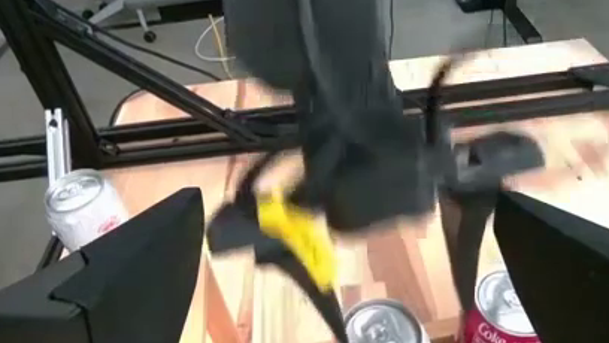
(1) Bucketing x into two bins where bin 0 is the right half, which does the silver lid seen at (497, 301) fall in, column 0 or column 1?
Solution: column 0
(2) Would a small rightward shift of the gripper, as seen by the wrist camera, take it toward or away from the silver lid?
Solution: toward
